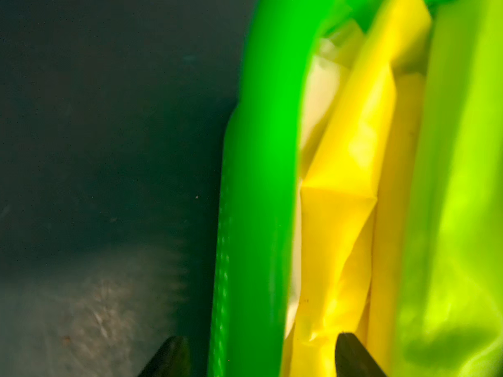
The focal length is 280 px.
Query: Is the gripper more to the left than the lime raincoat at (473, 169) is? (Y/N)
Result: Y
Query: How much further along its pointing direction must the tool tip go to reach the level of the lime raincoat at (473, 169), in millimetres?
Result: The gripper's remaining advance to be level with the lime raincoat at (473, 169) is 18 millimeters.
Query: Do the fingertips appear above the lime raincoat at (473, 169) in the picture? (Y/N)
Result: N.
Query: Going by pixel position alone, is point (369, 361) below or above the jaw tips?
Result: In the 2D image, point (369, 361) is below the jaw tips.
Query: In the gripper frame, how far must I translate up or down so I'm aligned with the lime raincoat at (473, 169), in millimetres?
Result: In the eye-in-hand camera, the up/down gap between the gripper's aim and the lime raincoat at (473, 169) is 47 millimeters up.
